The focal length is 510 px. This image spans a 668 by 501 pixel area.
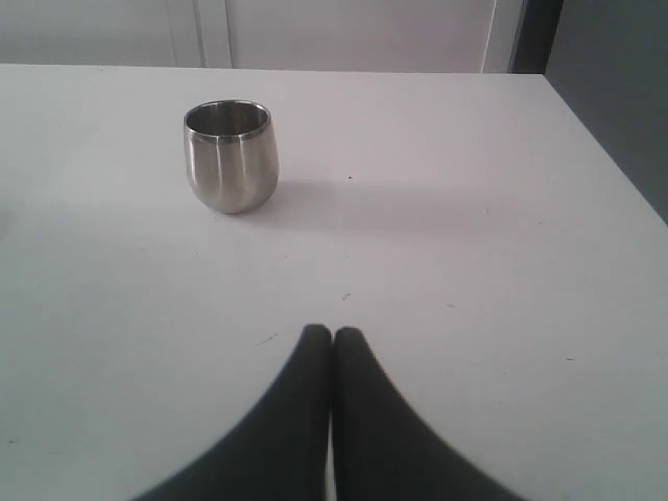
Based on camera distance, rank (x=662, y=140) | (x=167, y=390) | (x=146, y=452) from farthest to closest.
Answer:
1. (x=662, y=140)
2. (x=167, y=390)
3. (x=146, y=452)

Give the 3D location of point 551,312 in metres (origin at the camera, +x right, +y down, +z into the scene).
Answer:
(0.147, 0.057, 0.349)

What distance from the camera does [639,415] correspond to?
11.28 inches

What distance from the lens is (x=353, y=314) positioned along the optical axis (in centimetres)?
34.4

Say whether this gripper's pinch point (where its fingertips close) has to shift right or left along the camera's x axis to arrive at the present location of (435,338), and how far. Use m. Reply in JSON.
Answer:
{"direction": "right", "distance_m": 0.066}

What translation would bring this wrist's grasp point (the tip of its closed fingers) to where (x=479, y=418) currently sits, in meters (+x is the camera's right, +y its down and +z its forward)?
(0.081, 0.072, 0.164)

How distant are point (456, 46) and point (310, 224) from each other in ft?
2.723

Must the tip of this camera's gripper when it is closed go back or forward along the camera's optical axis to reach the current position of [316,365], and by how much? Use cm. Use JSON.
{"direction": "back", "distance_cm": 2.4}

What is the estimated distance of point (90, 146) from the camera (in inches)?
20.98

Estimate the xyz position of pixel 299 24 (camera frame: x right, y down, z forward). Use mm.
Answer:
(-71, -429, 1089)

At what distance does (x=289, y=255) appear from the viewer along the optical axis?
0.395m

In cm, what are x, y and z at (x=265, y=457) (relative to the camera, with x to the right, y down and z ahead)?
(-0.9, 3.0, 6.7)

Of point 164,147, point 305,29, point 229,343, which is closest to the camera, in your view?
point 229,343

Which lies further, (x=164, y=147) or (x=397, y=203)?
(x=164, y=147)

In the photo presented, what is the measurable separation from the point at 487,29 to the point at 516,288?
2.865 feet

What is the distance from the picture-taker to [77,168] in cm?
49.8

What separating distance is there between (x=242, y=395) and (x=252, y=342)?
3.8 centimetres

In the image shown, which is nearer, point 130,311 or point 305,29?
point 130,311

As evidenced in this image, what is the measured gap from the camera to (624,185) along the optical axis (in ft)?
1.571

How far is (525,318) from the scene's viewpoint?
343 mm

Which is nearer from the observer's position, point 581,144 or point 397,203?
point 397,203

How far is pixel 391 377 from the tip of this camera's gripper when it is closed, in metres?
0.196

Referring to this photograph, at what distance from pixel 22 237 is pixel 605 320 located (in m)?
0.435

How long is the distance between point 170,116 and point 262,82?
140mm

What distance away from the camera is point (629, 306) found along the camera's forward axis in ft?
1.161

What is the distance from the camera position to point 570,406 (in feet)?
0.954

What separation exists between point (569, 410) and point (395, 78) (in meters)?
0.504
